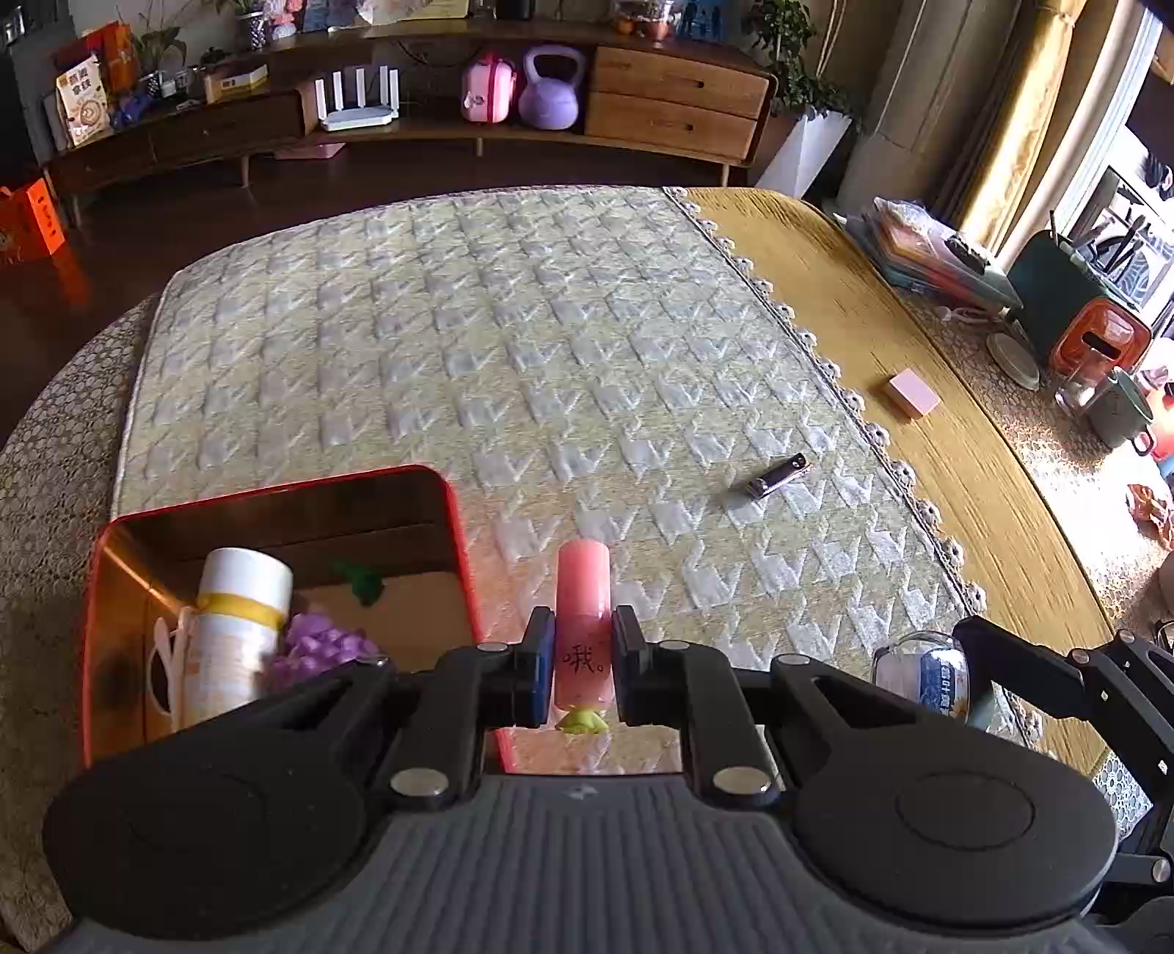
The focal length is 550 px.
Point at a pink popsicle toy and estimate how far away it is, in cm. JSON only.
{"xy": [585, 690], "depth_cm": 13.4}
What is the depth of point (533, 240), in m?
0.438
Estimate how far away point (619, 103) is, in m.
1.245
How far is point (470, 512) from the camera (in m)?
0.290
